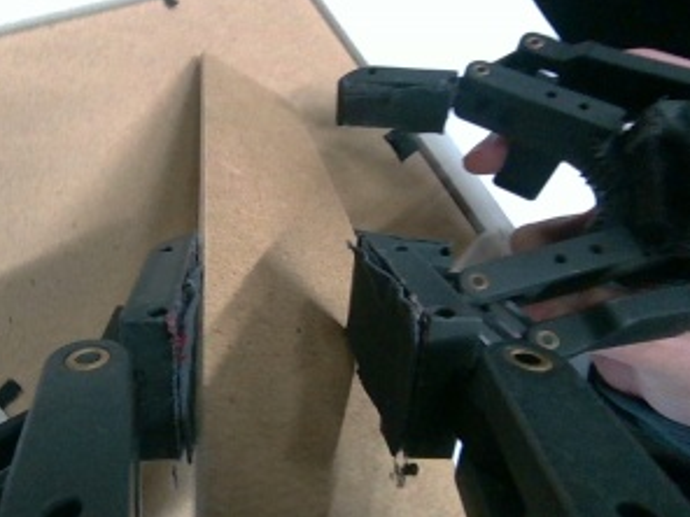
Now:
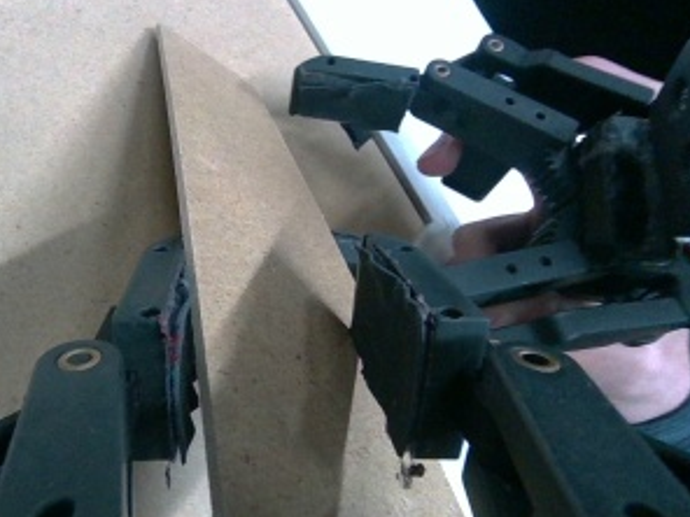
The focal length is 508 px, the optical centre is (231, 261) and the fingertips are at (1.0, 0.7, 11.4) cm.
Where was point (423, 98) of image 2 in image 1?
[464, 99]
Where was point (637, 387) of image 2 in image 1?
out of view
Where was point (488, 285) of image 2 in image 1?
[534, 277]
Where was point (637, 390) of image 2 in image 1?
out of view
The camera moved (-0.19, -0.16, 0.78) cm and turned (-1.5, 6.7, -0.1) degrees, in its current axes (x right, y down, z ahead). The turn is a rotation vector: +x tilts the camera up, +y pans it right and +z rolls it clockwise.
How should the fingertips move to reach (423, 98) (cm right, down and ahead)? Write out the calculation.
Match in image 1: (464, 99)
Lens distortion: too large to triangulate
Depth ≈ 17.8 cm
Right of the camera = (x − centre x) × depth ÷ focal length = (423 − 231) × 17.8 ÷ 508 = 6.7 cm
Down from the camera = (y − centre y) × depth ÷ focal length = (98 − 261) × 17.8 ÷ 508 = -5.7 cm
Offset = (right, down, depth) − fingertips = (6.7, -5.7, 17.8) − (1.0, 0.7, 11.4) = (5.7, -6.4, 6.4) cm
Between the fingers? no
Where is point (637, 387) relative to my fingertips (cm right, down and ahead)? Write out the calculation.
Match in image 1: out of view, so can't triangulate
Depth ≈ 18.8 cm
Right of the camera ≈ 15.2 cm
Down from the camera ≈ 4.7 cm
Offset = (right, down, depth) − fingertips = (15.2, 4.7, 18.8) − (1.0, 0.7, 11.4) = (14.2, 4.0, 7.4) cm
Between the fingers? no
